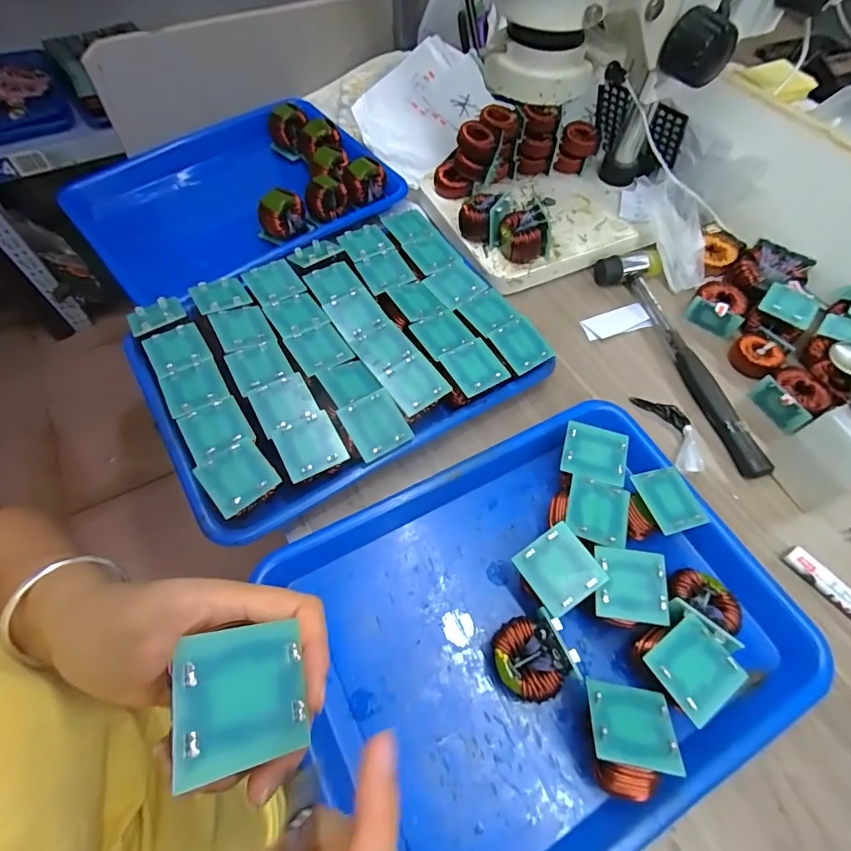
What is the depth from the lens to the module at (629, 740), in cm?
27.8
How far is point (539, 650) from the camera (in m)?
0.28
